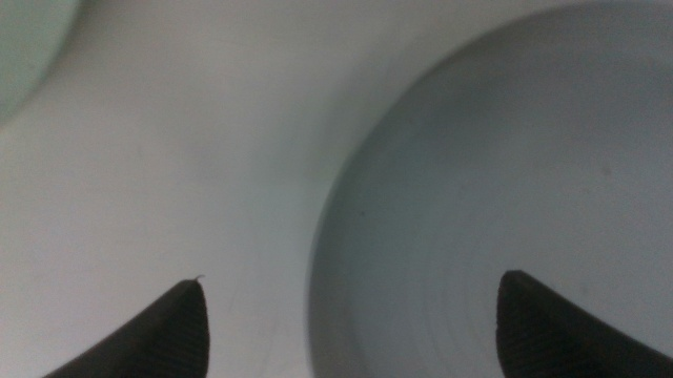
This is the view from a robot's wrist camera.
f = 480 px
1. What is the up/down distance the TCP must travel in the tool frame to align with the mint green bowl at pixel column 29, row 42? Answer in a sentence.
Nudge it 0.062 m up.
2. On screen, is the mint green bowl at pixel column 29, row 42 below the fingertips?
No.
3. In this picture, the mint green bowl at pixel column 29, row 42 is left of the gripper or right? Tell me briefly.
My answer: left.
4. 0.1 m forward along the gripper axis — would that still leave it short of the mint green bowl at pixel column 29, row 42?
No.
